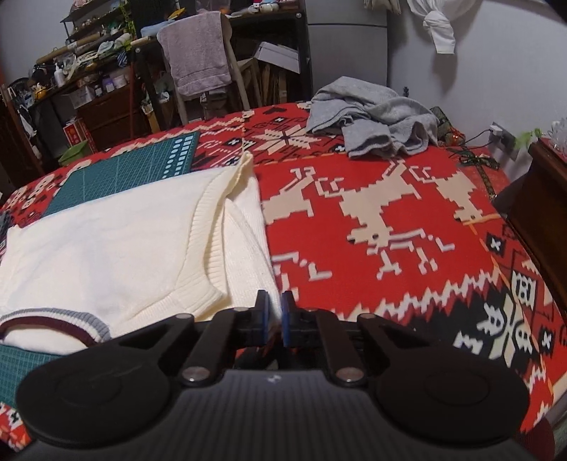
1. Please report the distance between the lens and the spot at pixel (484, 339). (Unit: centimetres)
Around 12.9 cm
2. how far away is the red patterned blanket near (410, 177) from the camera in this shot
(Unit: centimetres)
Around 26.0 cm
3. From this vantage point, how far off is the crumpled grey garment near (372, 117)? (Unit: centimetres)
Around 31.8 cm
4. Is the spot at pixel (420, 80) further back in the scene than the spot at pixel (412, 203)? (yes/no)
Yes
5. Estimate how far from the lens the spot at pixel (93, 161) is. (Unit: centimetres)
Around 44.6 cm
